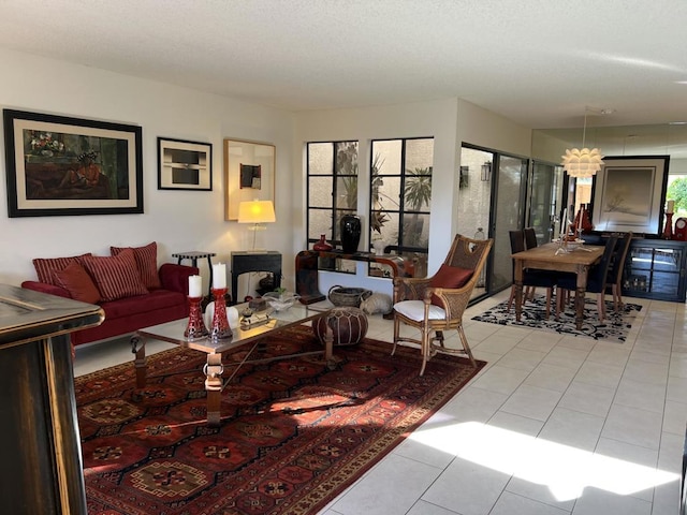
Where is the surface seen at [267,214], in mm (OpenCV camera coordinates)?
(-862, -495, 5816)

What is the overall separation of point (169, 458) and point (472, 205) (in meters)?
4.69

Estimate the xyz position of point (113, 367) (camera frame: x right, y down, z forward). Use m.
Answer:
(-1.76, 0.84, 3.91)

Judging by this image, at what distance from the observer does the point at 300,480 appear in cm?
247

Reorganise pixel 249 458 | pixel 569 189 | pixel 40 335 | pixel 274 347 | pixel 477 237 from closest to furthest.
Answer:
1. pixel 40 335
2. pixel 249 458
3. pixel 274 347
4. pixel 477 237
5. pixel 569 189

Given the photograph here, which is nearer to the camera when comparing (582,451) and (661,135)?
(582,451)

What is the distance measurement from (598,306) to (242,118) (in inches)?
181

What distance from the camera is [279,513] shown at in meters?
2.22

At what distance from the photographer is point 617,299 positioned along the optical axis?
652cm

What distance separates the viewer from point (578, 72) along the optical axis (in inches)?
165

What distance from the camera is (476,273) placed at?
4.10 meters

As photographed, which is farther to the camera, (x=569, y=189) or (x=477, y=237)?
(x=569, y=189)

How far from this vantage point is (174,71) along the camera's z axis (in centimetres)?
454

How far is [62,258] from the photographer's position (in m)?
4.34

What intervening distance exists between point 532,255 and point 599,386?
1946mm

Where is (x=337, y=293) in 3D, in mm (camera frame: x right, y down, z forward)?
(-69, 420, 5957)

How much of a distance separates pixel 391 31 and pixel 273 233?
372 centimetres

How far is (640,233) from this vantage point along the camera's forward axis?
7.31 metres

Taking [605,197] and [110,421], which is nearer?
[110,421]

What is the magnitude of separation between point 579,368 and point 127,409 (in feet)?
11.1

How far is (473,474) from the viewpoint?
2.54 m

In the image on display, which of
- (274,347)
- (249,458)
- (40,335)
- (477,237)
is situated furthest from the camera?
(477,237)

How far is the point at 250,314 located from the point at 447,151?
299 centimetres
